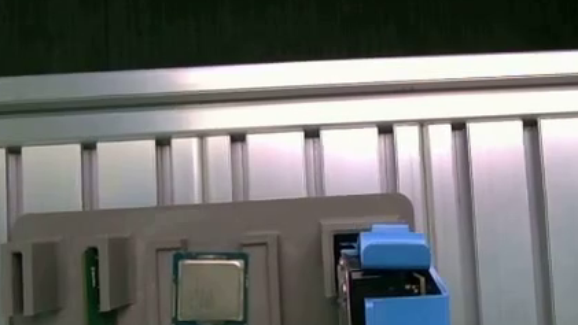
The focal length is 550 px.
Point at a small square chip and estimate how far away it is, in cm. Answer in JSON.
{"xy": [209, 279], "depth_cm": 26.3}
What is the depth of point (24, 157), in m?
0.283
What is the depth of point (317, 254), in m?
0.278
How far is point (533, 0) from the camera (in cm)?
113.2
